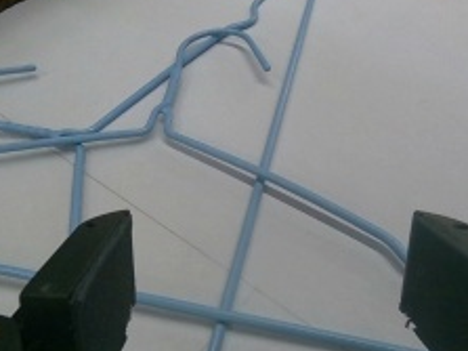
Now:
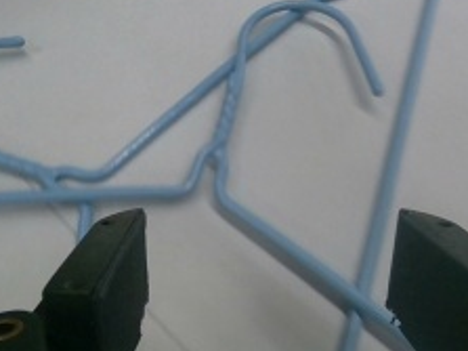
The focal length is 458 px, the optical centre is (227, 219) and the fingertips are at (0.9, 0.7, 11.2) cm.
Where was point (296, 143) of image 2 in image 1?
[218, 104]
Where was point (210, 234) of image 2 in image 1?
[163, 154]
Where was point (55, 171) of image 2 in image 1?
[60, 132]
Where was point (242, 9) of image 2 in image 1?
[178, 40]
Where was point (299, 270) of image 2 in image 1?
[223, 166]
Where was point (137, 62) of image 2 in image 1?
[110, 73]
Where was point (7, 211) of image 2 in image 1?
[27, 157]
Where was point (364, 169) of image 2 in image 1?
[262, 113]
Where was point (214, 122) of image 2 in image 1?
[162, 98]
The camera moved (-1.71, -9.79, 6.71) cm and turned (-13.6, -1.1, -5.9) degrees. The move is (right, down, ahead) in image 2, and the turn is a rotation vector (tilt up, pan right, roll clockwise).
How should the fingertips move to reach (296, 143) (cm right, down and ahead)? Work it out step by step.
Same point in image 1: (218, 104)
Lens distortion: small
Without the rotation = (218, 104) rotated by (13.6, 1.1, 5.9) degrees = (245, -21)
Shift in y = -21 - 143 = -164 px
Pixels from centre = -21 - 219 = -240 px
Depth = (focal length * move down - pixels from centre * move ahead) / shift = (458 * (-9.79) - (-240) * 6.71) / (-164) = (-4483.82 - (-1610.4)) / (-164) = -2873.42 / (-164) = 17.5 cm
Right of the camera = (x - centre x) * depth / focal length = (296 - 227) * 17.5 / 458 = 2.6 cm
Down from the camera = (y - centre y) * depth / focal length = (143 - 219) * 17.5 / 458 = -2.9 cm
From the fingertips = (right, down, depth) - fingertips = (2.6, -2.9, 17.5) - (0.9, 0.7, 11.2) = (1.7, -3.6, 6.3) cm
Would closing now pinch that exact spot? no
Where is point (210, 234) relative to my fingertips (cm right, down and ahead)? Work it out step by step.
Same point in image 1: (163, 154)
Lens distortion: small
Without the rotation = (163, 154) rotated by (13.6, 1.1, 5.9) degrees = (181, 31)
Shift in y = 31 - 234 = -203 px
Pixels from centre = 31 - 219 = -188 px
Depth = (focal length * move down - pixels from centre * move ahead) / shift = (458 * (-9.79) - (-188) * 6.71) / (-203) = (-4483.82 - (-1261.48)) / (-203) = -3222.34 / (-203) = 15.9 cm
Right of the camera = (x - centre x) * depth / focal length = (210 - 227) * 15.9 / 458 = -0.6 cm
Down from the camera = (y - centre y) * depth / focal length = (234 - 219) * 15.9 / 458 = 0.5 cm
From the fingertips = (right, down, depth) - fingertips = (-0.6, 0.5, 15.9) - (0.9, 0.7, 11.2) = (-1.5, -0.2, 4.7) cm
Would closing now pinch that exact spot? no
